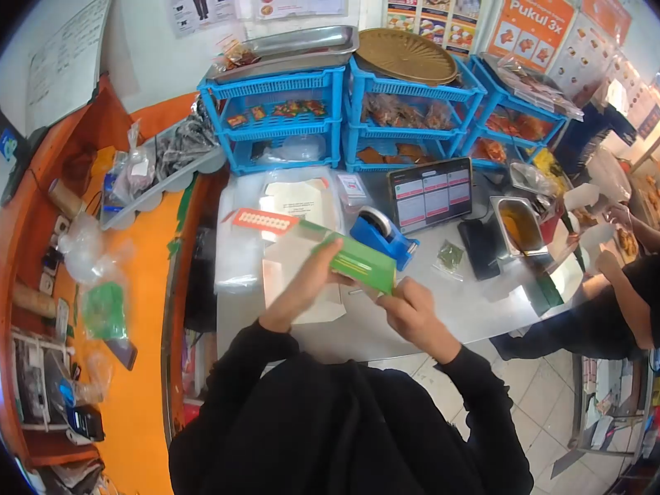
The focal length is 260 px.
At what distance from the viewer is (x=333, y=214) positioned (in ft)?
1.889

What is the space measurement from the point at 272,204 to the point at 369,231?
225mm

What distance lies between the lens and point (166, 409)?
43.3 centimetres

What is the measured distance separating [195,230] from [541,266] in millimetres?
1050

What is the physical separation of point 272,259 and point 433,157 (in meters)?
0.562

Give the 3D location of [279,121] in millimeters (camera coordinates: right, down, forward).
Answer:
(-133, -327, 597)

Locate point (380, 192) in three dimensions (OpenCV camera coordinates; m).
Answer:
(0.131, -0.141, 0.636)

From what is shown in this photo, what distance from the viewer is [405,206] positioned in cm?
57.9

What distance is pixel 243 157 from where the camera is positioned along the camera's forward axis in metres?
0.708

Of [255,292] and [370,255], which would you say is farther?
[255,292]

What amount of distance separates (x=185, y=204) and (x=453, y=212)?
0.763 metres

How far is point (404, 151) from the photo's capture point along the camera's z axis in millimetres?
721

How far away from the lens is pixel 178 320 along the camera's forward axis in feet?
1.885

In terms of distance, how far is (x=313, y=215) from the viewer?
1.854ft

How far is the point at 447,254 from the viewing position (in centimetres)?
59.4

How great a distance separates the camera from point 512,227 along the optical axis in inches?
23.43

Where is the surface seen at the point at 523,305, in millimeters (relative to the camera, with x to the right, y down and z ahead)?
(513, 154, 517)

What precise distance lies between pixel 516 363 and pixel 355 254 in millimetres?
1534

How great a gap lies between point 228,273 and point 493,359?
1.453m
